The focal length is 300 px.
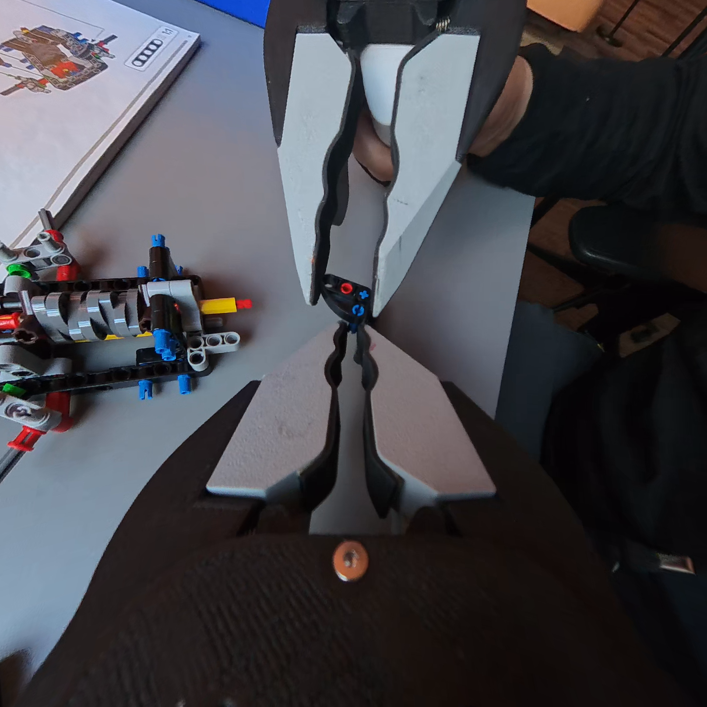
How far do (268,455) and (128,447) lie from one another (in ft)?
0.33

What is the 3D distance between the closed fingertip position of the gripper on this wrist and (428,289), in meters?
0.08

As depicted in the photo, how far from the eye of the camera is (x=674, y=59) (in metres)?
0.22

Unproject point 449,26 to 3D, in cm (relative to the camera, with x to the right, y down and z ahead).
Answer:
(3.4, -11.5, 10.4)

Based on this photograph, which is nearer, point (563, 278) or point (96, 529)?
point (96, 529)

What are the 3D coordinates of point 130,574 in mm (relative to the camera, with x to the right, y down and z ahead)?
(-39, 38, 51)

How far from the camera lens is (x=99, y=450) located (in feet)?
0.42

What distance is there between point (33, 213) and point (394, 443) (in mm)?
218

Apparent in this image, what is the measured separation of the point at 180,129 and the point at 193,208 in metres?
0.07

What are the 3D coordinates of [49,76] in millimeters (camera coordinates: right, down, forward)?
(-196, -178, 191)

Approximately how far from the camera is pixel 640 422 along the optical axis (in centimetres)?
22.2

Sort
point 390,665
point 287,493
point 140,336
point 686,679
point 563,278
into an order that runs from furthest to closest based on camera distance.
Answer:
point 563,278 > point 686,679 > point 140,336 > point 287,493 > point 390,665

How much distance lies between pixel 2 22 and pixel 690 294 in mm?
608

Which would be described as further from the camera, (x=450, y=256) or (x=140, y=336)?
(x=450, y=256)

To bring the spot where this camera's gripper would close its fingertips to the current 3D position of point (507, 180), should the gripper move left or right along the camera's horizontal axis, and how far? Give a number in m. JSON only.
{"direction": "right", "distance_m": 0.130}

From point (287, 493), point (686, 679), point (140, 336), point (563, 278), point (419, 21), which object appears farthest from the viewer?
point (563, 278)

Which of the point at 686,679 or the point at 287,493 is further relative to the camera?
the point at 686,679

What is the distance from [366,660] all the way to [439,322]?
17.5 centimetres

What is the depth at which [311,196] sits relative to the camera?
0.12 metres

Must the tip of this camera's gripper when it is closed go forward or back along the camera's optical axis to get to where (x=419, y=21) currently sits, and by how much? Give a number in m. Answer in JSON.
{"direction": "back", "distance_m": 0.046}

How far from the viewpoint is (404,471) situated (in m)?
0.07

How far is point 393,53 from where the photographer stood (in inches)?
4.82

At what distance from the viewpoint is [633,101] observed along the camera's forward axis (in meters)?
0.22

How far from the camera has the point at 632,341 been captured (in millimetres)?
1150

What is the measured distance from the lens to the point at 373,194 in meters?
0.22

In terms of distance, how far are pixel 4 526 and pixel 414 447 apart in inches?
6.32

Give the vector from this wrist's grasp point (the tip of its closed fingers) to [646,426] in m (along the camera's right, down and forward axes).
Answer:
(0.214, 0.068, 0.064)
